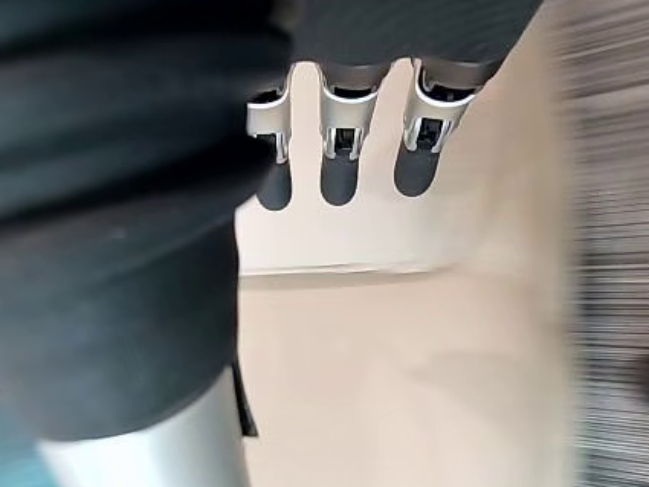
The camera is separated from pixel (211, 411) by 79 mm.
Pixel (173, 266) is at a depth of 63 mm.
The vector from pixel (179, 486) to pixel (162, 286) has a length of 39 mm.
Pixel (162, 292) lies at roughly 64 mm from the camera.
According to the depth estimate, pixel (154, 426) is 73 mm from the camera.
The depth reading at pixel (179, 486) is 79 mm.
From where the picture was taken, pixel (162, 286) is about 63 mm away.
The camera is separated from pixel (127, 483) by 76 mm.
